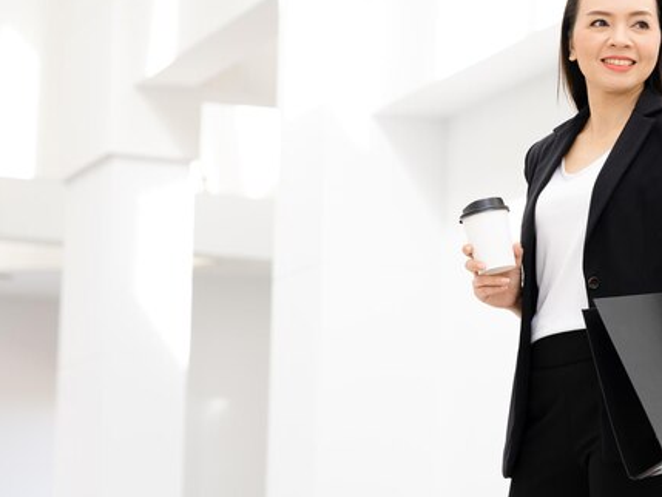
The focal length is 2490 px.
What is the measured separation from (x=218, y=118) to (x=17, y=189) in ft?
11.9

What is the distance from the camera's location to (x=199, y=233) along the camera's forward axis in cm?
2063

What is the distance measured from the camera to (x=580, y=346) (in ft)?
12.3

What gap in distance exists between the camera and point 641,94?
396 centimetres

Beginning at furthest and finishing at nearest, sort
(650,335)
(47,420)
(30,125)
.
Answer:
(47,420) → (30,125) → (650,335)

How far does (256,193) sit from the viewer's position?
73.7 feet

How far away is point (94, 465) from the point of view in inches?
520

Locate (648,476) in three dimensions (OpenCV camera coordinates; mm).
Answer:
(458, 328, 3579)

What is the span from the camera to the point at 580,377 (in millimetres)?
3732

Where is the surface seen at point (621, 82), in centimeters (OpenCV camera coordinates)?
(46, -26, 390)

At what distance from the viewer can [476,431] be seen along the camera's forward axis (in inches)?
369

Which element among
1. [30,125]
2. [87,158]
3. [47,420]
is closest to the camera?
[87,158]

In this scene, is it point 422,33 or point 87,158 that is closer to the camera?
point 422,33

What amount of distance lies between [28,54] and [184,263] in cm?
761

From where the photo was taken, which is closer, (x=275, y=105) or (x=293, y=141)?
(x=293, y=141)

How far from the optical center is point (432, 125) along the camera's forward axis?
9860 mm

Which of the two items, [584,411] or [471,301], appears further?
[471,301]

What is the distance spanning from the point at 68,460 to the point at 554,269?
1005 centimetres

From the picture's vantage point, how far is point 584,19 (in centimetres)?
397

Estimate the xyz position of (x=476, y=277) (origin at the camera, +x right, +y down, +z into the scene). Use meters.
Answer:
(0.24, 0.05, 4.09)

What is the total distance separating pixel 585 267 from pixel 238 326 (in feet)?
67.9

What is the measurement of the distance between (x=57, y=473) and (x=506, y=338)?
17.7 ft

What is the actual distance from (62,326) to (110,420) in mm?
1205
